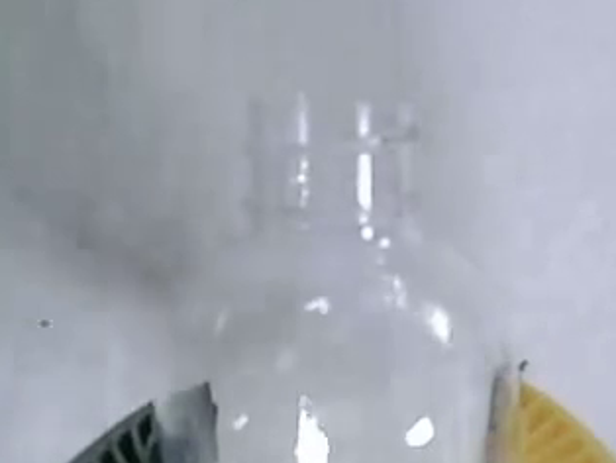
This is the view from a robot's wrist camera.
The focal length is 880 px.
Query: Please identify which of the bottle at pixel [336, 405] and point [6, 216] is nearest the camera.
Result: The bottle at pixel [336, 405].
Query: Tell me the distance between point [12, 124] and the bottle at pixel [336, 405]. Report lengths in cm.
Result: 6.4 centimetres.
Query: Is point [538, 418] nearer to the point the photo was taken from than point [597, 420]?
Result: Yes.
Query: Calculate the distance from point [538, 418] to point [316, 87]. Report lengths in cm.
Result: 5.9 centimetres.
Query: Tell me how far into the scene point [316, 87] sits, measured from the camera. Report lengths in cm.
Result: 13.8 centimetres.
